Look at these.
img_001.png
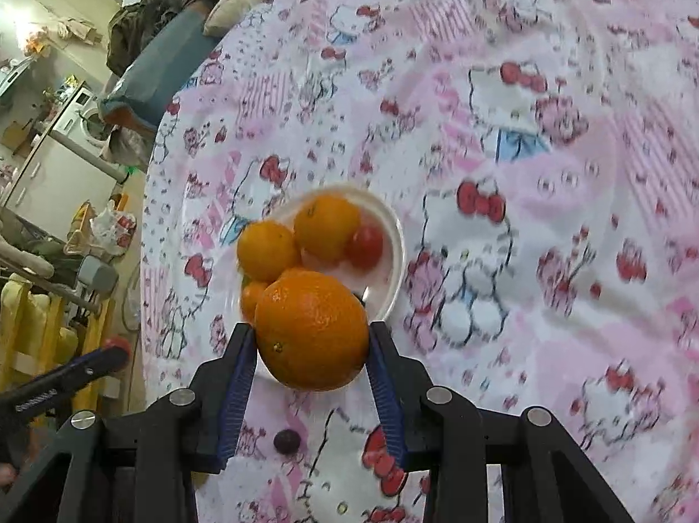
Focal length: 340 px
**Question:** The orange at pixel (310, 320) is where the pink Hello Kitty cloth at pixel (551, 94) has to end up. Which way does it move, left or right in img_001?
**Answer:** left

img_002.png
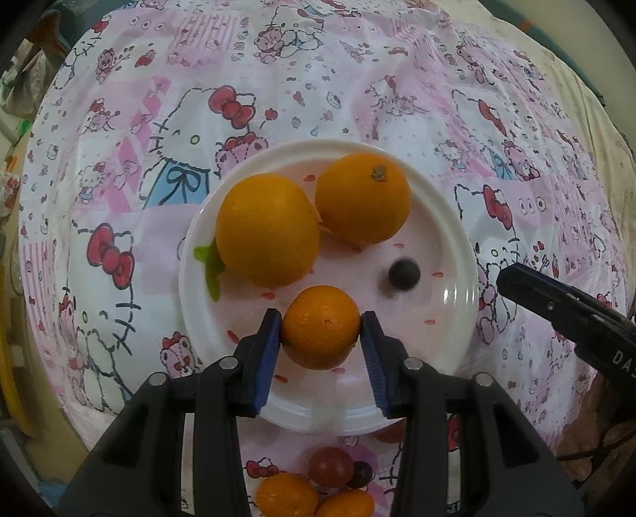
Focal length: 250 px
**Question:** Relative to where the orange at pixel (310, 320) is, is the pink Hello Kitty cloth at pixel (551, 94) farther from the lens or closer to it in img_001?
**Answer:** farther

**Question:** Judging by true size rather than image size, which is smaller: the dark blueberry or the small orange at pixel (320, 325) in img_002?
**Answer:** the dark blueberry

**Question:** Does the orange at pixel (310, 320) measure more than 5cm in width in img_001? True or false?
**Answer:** false

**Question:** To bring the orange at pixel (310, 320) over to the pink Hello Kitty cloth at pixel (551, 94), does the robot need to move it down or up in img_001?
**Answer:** up

